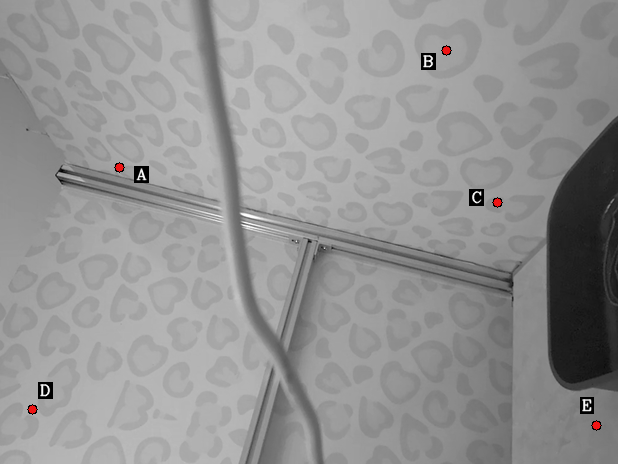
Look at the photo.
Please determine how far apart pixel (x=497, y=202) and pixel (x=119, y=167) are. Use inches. 28.9
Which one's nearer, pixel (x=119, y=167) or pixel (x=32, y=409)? pixel (x=32, y=409)
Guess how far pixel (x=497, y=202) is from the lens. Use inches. 25.1
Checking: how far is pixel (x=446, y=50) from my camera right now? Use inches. 19.1
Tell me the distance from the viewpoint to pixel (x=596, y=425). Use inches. 16.0
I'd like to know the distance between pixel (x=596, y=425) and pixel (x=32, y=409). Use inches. 33.0
